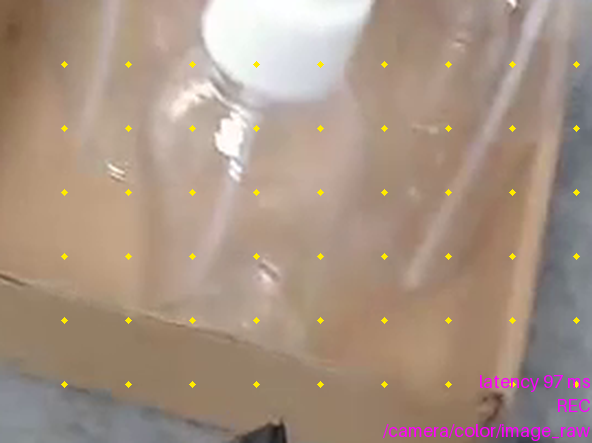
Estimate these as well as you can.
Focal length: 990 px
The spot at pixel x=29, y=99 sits 28.9 centimetres from the camera.
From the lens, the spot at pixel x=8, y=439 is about 23.6 centimetres away.
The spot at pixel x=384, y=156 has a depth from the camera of 29.4 centimetres.
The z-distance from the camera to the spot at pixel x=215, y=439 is 24.2 centimetres.
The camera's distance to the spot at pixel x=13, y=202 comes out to 27.1 centimetres.
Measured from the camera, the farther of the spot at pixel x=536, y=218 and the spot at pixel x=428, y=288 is the spot at pixel x=428, y=288.
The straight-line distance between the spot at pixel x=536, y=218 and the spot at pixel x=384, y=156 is 8.0 centimetres.
